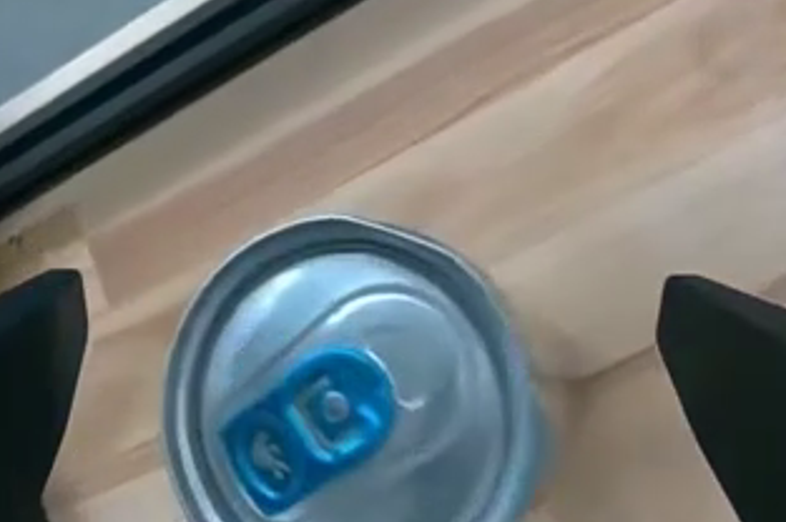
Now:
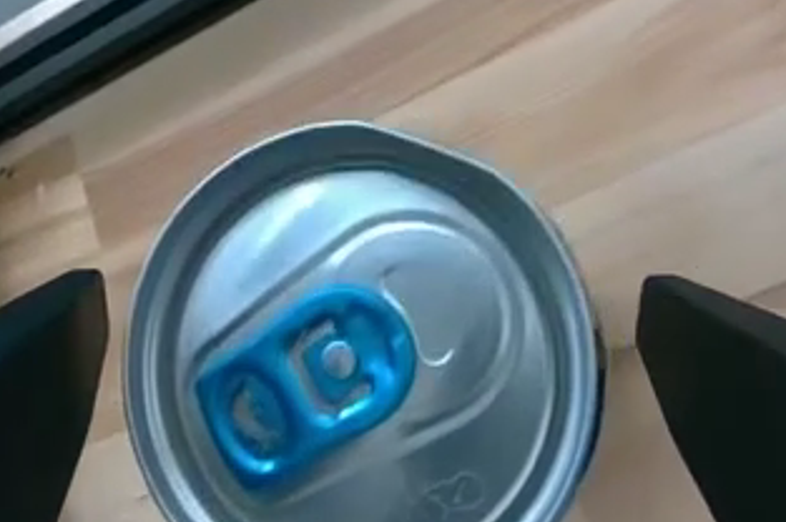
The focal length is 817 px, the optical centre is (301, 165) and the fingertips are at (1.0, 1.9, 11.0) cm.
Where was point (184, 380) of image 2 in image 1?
[210, 426]
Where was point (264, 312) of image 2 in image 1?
[273, 370]
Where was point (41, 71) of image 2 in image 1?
[46, 147]
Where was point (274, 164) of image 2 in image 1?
[275, 250]
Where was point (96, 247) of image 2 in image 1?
[104, 306]
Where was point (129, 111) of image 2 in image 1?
[127, 180]
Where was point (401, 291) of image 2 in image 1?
[381, 350]
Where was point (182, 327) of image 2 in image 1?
[206, 384]
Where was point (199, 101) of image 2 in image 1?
[192, 168]
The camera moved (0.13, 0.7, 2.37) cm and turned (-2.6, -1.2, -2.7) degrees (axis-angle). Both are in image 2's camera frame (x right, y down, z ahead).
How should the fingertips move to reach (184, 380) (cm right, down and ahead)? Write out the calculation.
Same point in image 1: (210, 426)
Lens distortion: small
Without the rotation = (210, 426) rotated by (2.6, 1.2, 2.7) degrees = (217, 381)
Disparity in x = 217 - 184 = 33 px
Pixels from centre = 217 - 301 = -84 px
Depth = (focal length · move right - pixels from centre · move ahead) / disparity = (817 · 0.13 - (-84) · 2.37) / 33 = (106.21 - (-199.08)) / 33 = 305.29 / 33 = 9.3 cm
Right of the camera = (x - centre x) · depth / focal length = (184 - 301) · 9.3 / 817 = -1.3 cm
Down from the camera = (y - centre y) · depth / focal length = (380 - 165) · 9.3 / 817 = 2.4 cm
From the fingertips = (right, down, depth) - fingertips = (-1.3, 2.4, 9.3) - (1.0, 1.9, 11.0) = (-2.3, 0.5, -1.7) cm
Between the fingers? maybe
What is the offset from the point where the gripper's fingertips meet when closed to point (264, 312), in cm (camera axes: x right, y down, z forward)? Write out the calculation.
Same point in image 1: (273, 370)
Lens distortion: small
Without the rotation = (273, 370) rotated by (2.6, 1.2, 2.7) degrees = (282, 330)
Disparity in x = 282 - 264 = 18 px
Pixels from centre = 282 - 301 = -19 px
Depth = (focal length · move right - pixels from centre · move ahead) / disparity = (817 · 0.13 - (-19) · 2.37) / 18 = (106.21 - (-45.03)) / 18 = 151.24 / 18 = 8.4 cm
Right of the camera = (x - centre x) · depth / focal length = (264 - 301) · 8.4 / 817 = -0.4 cm
Down from the camera = (y - centre y) · depth / focal length = (312 - 165) · 8.4 / 817 = 1.5 cm
From the fingertips = (right, down, depth) - fingertips = (-0.4, 1.5, 8.4) - (1.0, 1.9, 11.0) = (-1.4, -0.4, -2.6) cm
Between the fingers? maybe
